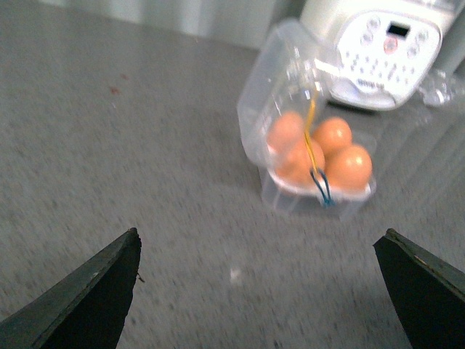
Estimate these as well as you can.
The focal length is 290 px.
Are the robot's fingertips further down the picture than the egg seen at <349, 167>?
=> yes
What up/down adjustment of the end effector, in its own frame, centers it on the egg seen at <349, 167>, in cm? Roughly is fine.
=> down: 4 cm
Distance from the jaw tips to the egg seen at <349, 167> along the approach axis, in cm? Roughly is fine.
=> 13 cm
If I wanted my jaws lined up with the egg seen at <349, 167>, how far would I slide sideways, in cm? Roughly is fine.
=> right: 9 cm
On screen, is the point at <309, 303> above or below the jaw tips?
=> below
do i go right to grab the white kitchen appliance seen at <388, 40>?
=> yes
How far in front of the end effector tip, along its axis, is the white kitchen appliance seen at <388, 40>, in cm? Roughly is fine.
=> 36 cm
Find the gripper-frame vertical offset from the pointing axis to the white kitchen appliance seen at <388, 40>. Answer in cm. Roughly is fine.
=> up: 4 cm
